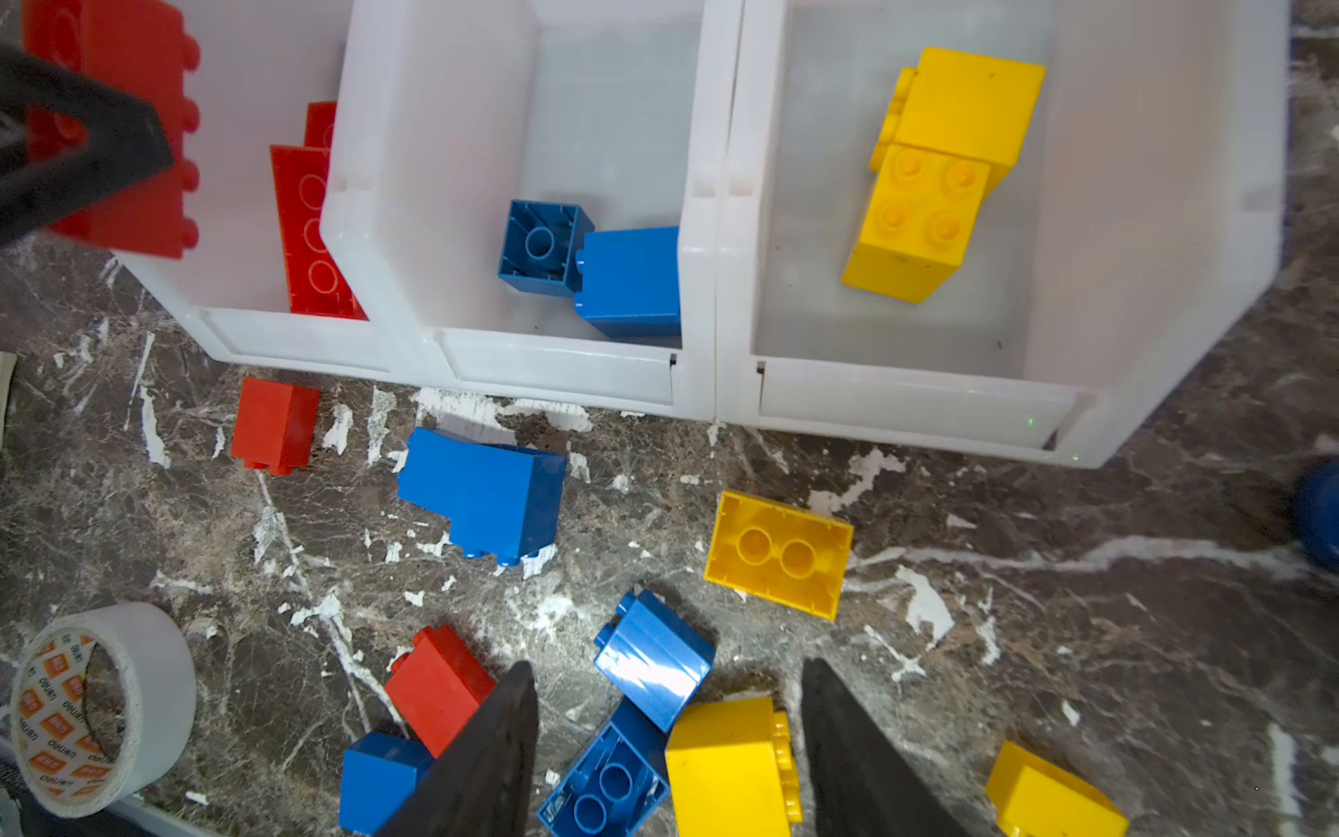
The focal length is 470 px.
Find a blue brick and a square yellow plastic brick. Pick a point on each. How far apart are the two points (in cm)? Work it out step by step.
Blue brick: pixel (611, 792), depth ≈ 18.0 cm
Square yellow plastic brick: pixel (778, 556), depth ≈ 17.2 cm
Difference in the image plane ≈ 10.7 cm
Depth difference = 18.0 - 17.2 = 0.8 cm
Distance = √(difference in the image plane² + depth difference²) = √(10.7² + 0.8²) = 10.7 cm
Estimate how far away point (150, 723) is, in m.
0.23
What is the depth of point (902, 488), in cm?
18.4
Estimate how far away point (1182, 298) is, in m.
0.11
